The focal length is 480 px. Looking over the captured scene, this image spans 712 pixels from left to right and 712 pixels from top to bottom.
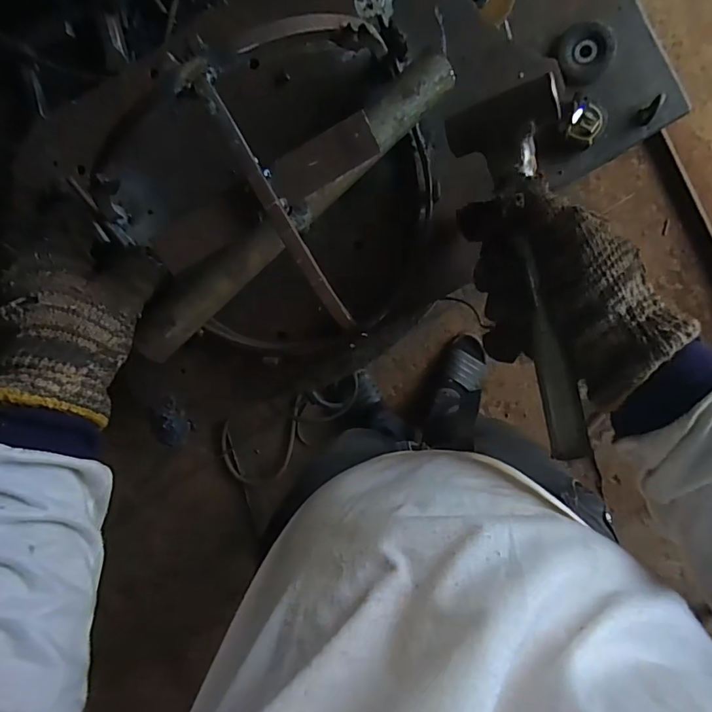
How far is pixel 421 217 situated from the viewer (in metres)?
0.376

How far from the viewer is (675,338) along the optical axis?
0.263 m

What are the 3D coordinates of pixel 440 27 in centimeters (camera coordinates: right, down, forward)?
(6.6, -26.0, 37.8)

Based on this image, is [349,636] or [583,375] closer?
[349,636]

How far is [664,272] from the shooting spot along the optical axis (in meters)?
1.181

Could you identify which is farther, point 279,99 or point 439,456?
point 279,99

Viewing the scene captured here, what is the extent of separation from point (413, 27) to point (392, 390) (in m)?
0.941

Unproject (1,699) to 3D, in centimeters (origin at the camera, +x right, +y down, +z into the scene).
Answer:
(-17.2, 16.7, 23.3)

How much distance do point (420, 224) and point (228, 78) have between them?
0.195 m

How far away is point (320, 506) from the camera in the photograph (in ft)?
1.016

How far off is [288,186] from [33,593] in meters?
0.271

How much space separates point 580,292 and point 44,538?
337mm

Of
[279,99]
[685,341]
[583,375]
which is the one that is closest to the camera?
[685,341]

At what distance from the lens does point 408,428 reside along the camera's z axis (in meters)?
1.088

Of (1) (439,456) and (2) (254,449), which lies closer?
(1) (439,456)

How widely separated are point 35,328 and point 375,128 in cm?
25.7

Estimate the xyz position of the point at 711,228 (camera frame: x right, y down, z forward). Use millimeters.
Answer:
(850, -306, 1145)

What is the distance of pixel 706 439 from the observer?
0.258 m

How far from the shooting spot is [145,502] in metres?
1.362

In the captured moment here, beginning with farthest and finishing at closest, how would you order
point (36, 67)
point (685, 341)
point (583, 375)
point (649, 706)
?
point (36, 67), point (583, 375), point (685, 341), point (649, 706)

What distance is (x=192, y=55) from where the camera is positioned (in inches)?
10.50

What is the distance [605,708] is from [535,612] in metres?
0.038

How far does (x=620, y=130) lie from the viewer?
0.665 metres
